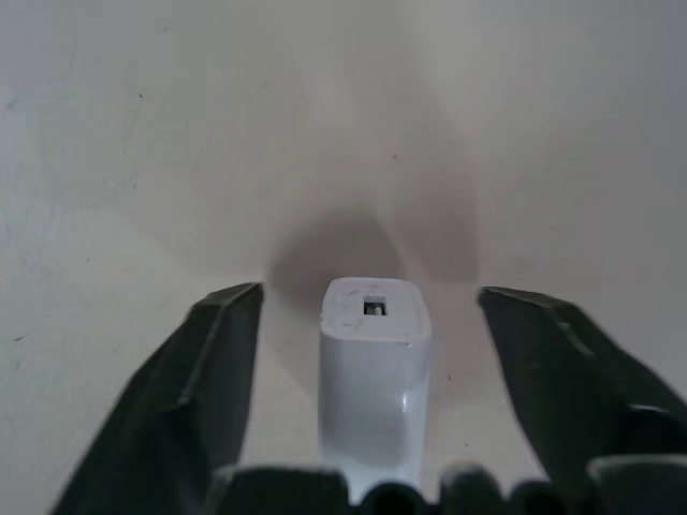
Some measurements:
* **the white charger at pixel (375, 366) camera depth:** 8.3 centimetres
* **foreground pick, the spot at pixel (515, 306) vs the spot at pixel (599, 372):** The spot at pixel (599, 372)
* **distance between the spot at pixel (599, 372) and the spot at pixel (515, 306):** 2.6 centimetres
* **the spot at pixel (32, 79) depth (from camera):** 10.3 centimetres
* **the spot at pixel (81, 233) to the white charger at pixel (375, 366) straight line:** 8.5 centimetres
